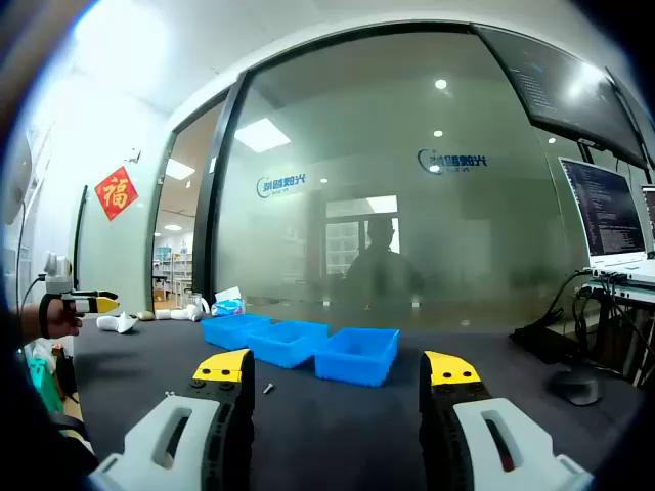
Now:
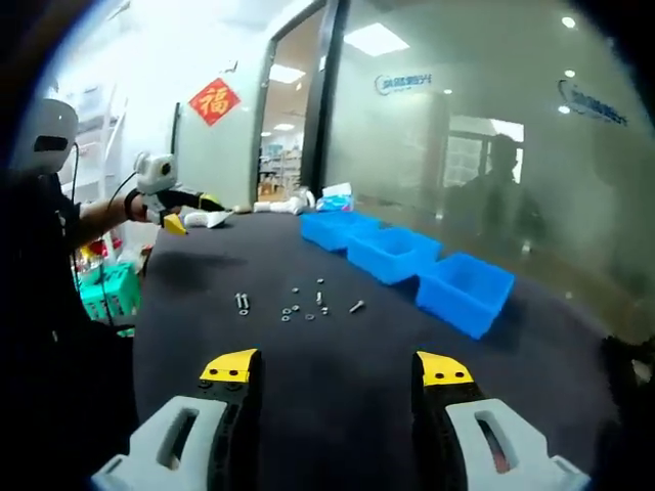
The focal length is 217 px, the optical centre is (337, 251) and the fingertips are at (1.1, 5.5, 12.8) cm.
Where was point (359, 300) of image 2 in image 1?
[268, 383]
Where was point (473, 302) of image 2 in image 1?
[366, 360]
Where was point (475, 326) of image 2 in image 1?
[373, 377]
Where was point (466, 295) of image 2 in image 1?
[359, 356]
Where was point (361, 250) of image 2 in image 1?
[260, 344]
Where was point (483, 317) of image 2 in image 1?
[378, 368]
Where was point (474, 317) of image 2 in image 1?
[370, 371]
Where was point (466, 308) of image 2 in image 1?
[361, 366]
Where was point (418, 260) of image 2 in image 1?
[311, 341]
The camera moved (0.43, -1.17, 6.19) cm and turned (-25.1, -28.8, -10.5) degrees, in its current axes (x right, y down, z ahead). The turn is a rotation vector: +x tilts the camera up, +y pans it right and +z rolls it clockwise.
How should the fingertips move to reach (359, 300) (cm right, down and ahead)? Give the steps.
Same point in image 1: (268, 383)
Lens distortion: too large to triangulate
Depth by eye ≈ 28.6 cm
Right of the camera = (x - centre x) · depth / focal length = (359 - 337) · 28.6 / 217 = 2.9 cm
Down from the camera = (y - centre y) · depth / focal length = (300 - 251) · 28.6 / 217 = 6.5 cm
From the fingertips = (right, down, depth) - fingertips = (2.9, 6.5, 28.6) - (1.1, 5.5, 12.8) = (1.8, 1.0, 15.8) cm
Between the fingers? no
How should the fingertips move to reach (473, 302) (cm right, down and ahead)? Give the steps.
Same point in image 1: (366, 360)
Lens distortion: too large to triangulate
Depth by eye ≈ 20.8 cm
Right of the camera ≈ 15.5 cm
Down from the camera ≈ 5.8 cm
From the fingertips = (right, down, depth) - fingertips = (15.5, 5.8, 20.8) - (1.1, 5.5, 12.8) = (14.4, 0.3, 8.0) cm
Between the fingers? no
